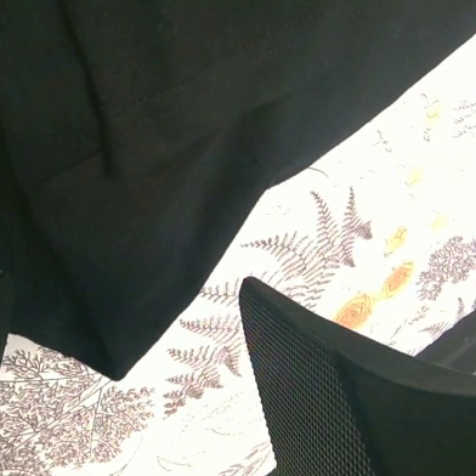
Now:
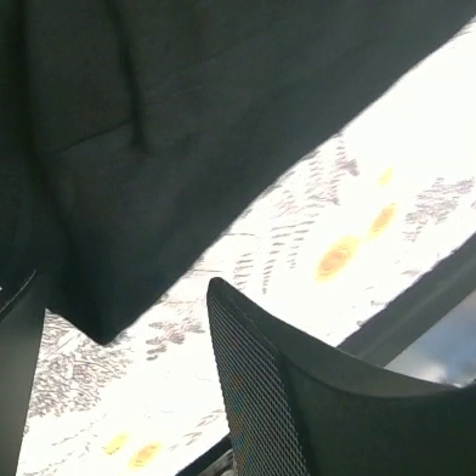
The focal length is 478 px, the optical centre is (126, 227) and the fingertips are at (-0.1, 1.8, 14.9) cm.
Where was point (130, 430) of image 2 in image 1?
out of view
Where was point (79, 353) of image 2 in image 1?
[100, 406]
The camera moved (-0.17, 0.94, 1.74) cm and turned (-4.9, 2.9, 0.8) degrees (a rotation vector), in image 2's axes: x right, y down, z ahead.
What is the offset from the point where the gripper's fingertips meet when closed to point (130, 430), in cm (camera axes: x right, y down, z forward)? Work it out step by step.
Same point in image 1: out of view, so can't triangulate
Estimated depth ≈ 28.4 cm
Right of the camera = (x - centre x) × depth / focal length = (130 - 126) × 28.4 / 478 = 0.2 cm
Down from the camera = (y - centre y) × depth / focal length = (430 - 227) × 28.4 / 478 = 12.1 cm
From the fingertips = (right, down, depth) - fingertips = (0.2, 12.1, 28.4) - (-0.1, 1.8, 14.9) = (0.3, 10.3, 13.5) cm
Between the fingers? no
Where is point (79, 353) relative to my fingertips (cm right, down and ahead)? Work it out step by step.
Same point in image 1: (100, 406)
Lens distortion: small
Without the rotation = (100, 406) rotated by (4.9, -2.9, -0.8) degrees = (79, 362)
Disparity in y = 362 - 353 = 9 px, too small to triangulate
Estimated depth ≈ 22.1 cm
Right of the camera = (x - centre x) × depth / focal length = (79 - 126) × 22.1 / 478 = -2.2 cm
Down from the camera = (y - centre y) × depth / focal length = (353 - 227) × 22.1 / 478 = 5.8 cm
From the fingertips = (right, down, depth) - fingertips = (-2.2, 5.8, 22.1) - (-0.1, 1.8, 14.9) = (-2.1, 4.0, 7.2) cm
Between the fingers? no
